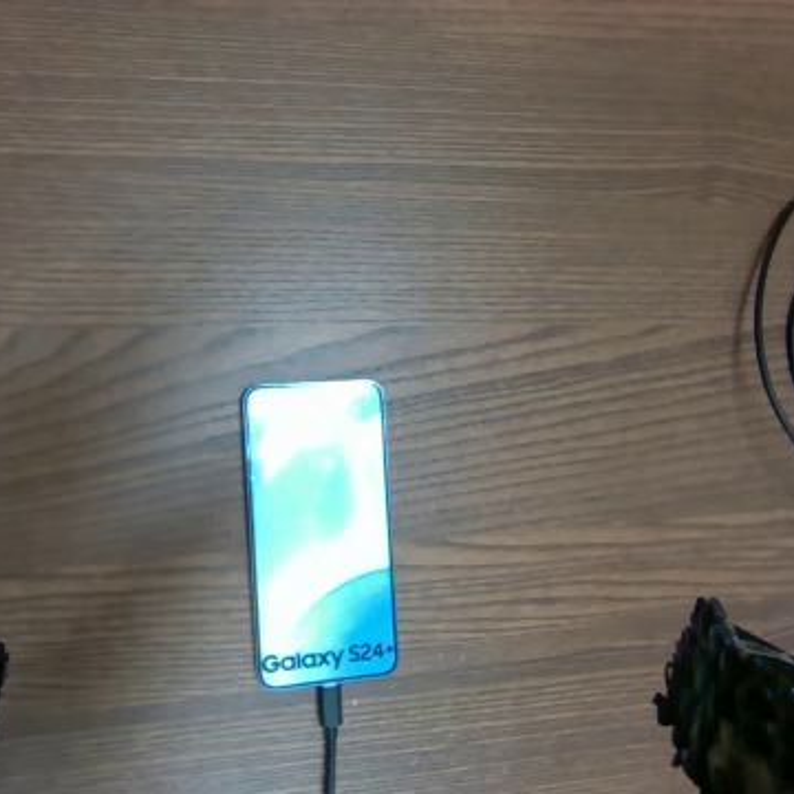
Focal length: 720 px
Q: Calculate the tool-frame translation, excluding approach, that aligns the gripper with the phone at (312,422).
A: Left: 0.7 in / down: 4.2 in.
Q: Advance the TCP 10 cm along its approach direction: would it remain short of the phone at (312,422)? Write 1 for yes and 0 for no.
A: 1
